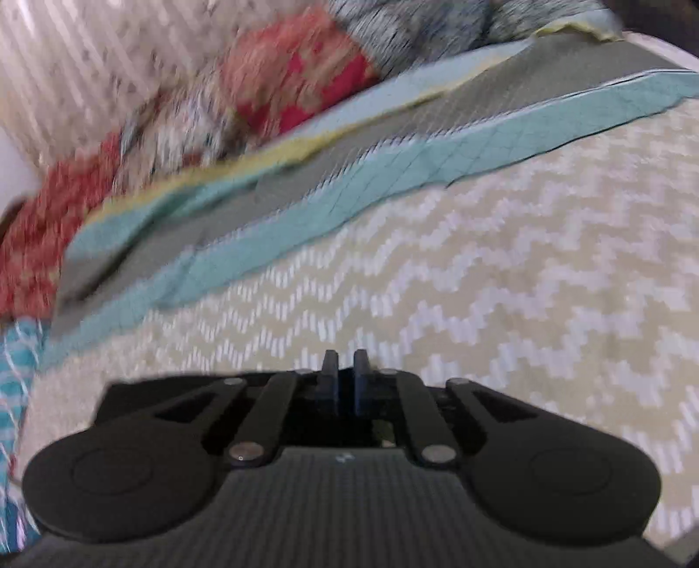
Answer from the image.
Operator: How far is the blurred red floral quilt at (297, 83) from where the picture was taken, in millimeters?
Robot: 461 mm
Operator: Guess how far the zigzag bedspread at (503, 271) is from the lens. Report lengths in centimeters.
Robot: 17.5 cm
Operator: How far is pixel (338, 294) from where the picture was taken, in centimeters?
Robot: 23.3 cm
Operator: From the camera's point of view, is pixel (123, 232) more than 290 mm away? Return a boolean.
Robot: True
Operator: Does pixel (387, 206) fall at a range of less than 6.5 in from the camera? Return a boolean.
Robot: False
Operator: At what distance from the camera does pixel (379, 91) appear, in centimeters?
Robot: 42.4 cm
